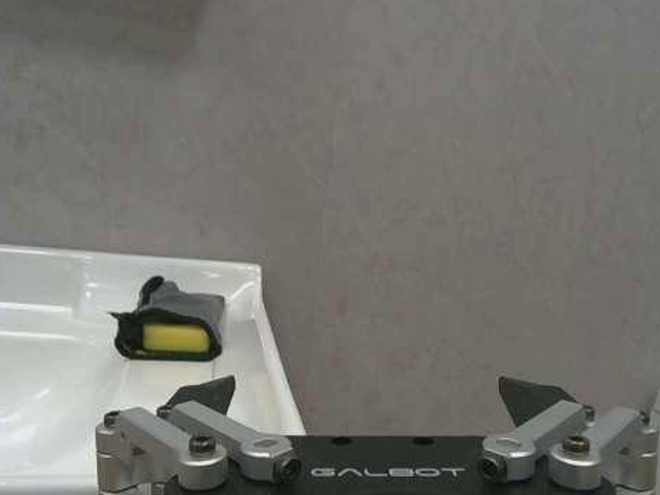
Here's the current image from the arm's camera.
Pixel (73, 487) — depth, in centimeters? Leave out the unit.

27.8

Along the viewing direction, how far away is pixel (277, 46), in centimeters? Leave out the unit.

72.0

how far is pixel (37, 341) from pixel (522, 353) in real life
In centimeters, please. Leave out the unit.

66.9

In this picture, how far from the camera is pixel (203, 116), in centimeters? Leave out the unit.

71.4

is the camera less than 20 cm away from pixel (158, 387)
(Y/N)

N

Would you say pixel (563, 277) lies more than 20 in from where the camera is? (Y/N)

Y

